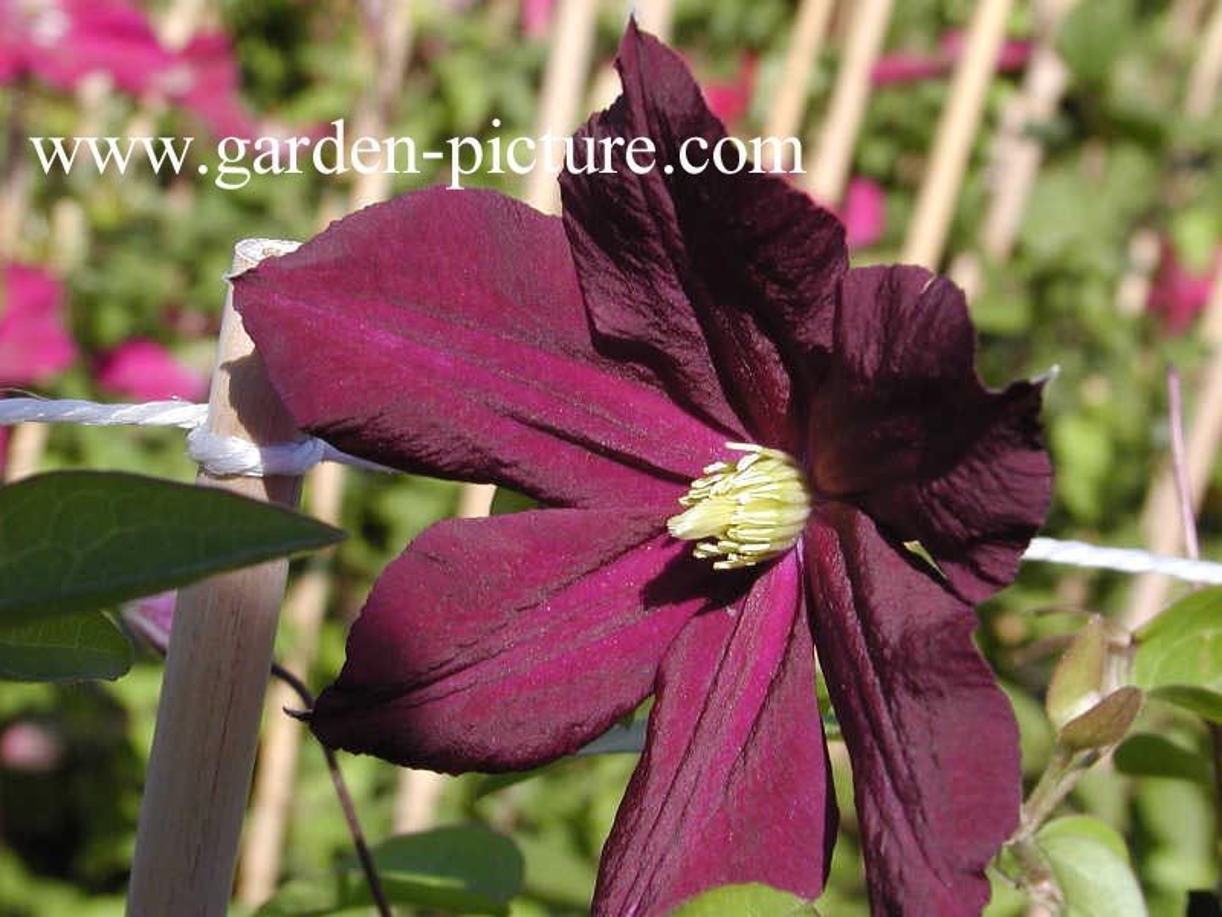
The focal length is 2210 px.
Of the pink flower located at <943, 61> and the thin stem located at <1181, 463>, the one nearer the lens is the thin stem.
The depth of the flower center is 28.2 centimetres.
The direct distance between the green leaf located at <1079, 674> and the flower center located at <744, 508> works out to 5.3 centimetres.
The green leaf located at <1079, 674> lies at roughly 29.7 centimetres from the camera.
